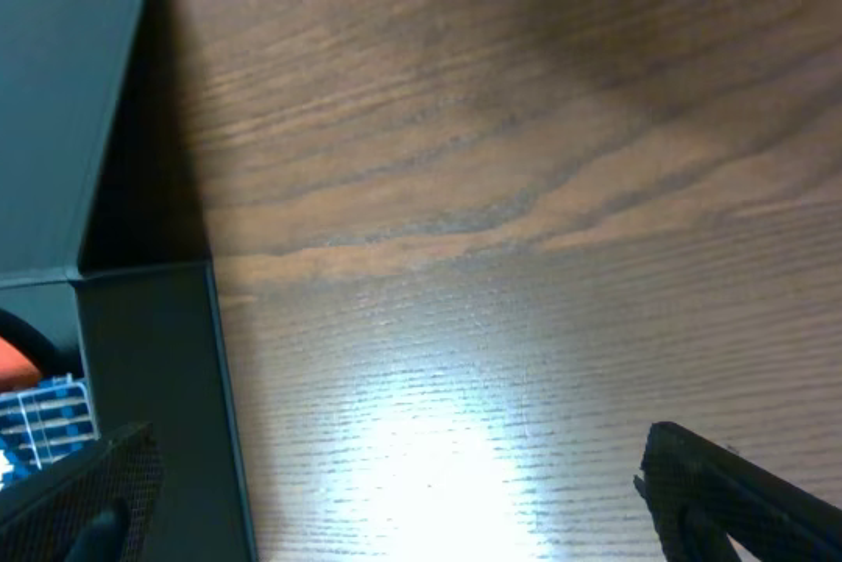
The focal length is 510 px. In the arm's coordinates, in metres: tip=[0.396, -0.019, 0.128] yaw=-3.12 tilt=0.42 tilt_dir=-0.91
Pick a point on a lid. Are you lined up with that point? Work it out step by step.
Lid: pixel (16, 63)
Spot straight below the gripper: (478, 328)
Gap right in the image ~ -0.228 m
Gap up in the image ~ 0.127 m
Image right, in the arm's axes = (cos(yaw), sin(yaw)) = (cos(-3.12), sin(-3.12)) = (-1.000, -0.022)
Image up, in the arm's axes = (-sin(yaw), cos(yaw)) = (0.022, -1.000)
Move = gap right * image right + gap up * image up = -0.228 * (-1.000, -0.022) + 0.127 * (0.022, -1.000) = (0.231, -0.122) m
Goal = tip + move = (0.396, -0.019) + (0.231, -0.122) = (0.627, -0.141) m
Length of the move = sqrt(0.231**2 + (-0.122)**2) = 0.261 m
Lined up (within 0.02 m)? 0.261 >= 0.02, so no
